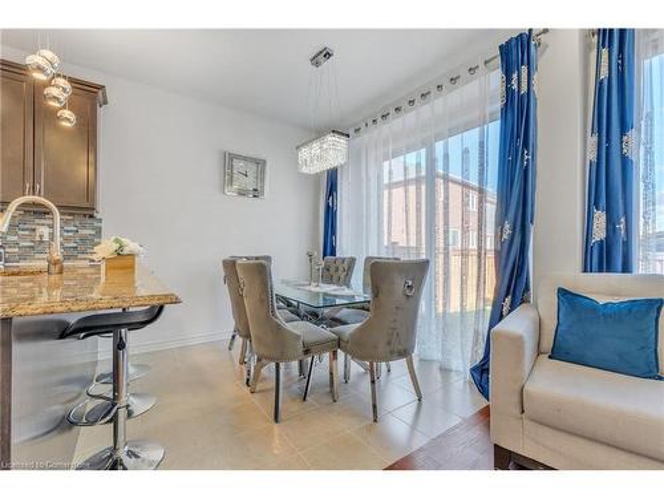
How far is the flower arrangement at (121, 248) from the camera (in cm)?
170.2
